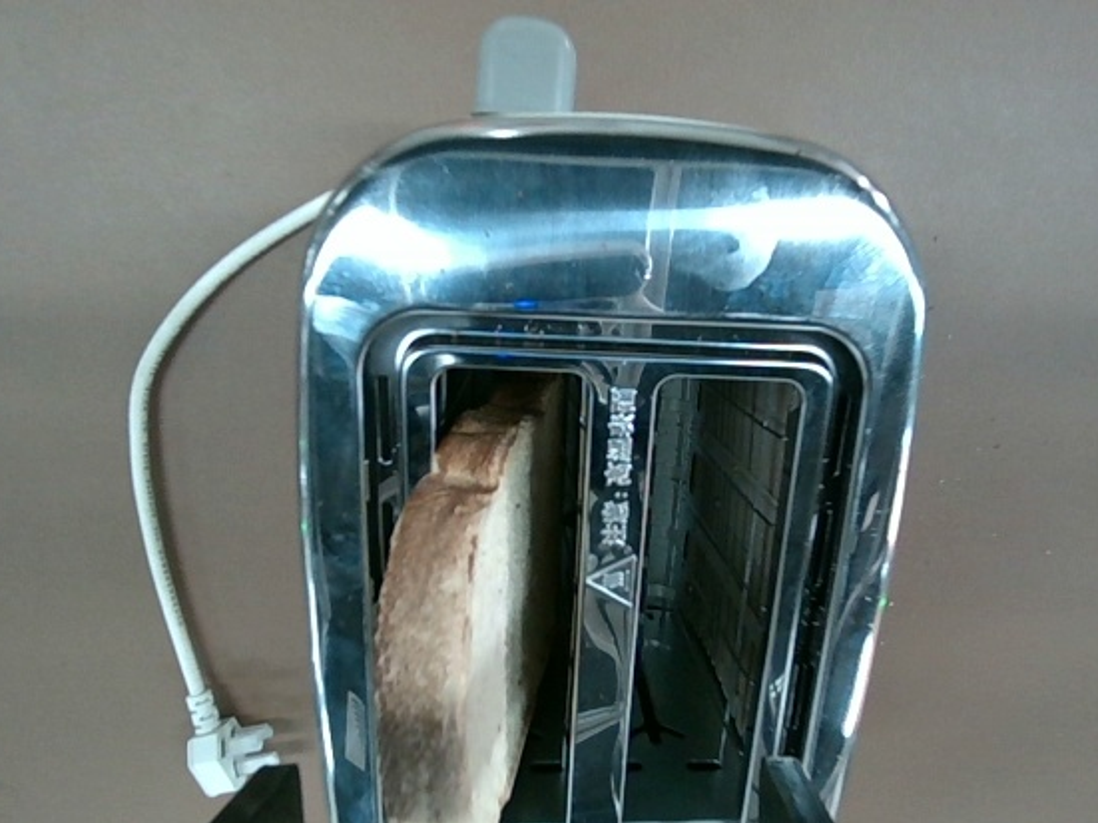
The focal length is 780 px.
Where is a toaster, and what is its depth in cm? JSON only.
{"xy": [712, 283], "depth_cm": 17.2}
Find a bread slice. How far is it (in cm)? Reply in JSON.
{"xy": [465, 632], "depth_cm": 15.6}
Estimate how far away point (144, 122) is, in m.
0.318
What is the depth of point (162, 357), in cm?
34.6
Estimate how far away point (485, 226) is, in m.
0.167
